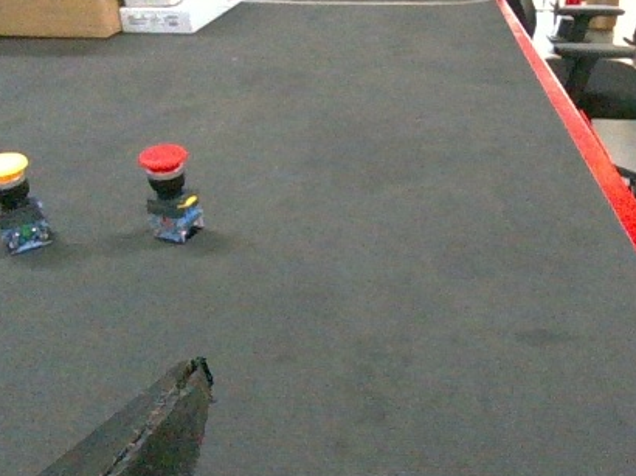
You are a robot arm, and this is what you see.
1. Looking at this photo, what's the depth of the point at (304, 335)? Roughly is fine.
Looks like 45 cm.
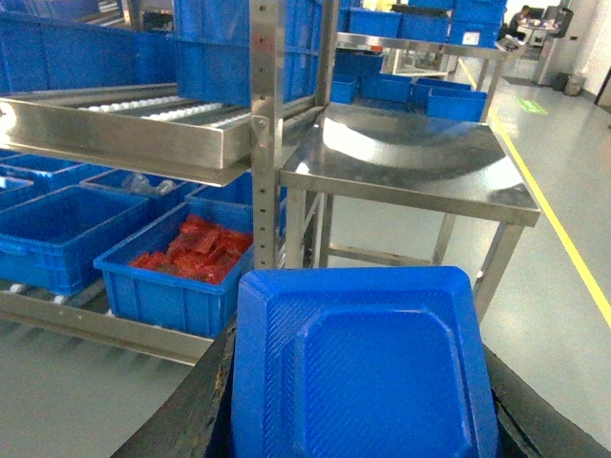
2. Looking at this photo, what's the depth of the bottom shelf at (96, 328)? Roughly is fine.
Looks like 103 cm.
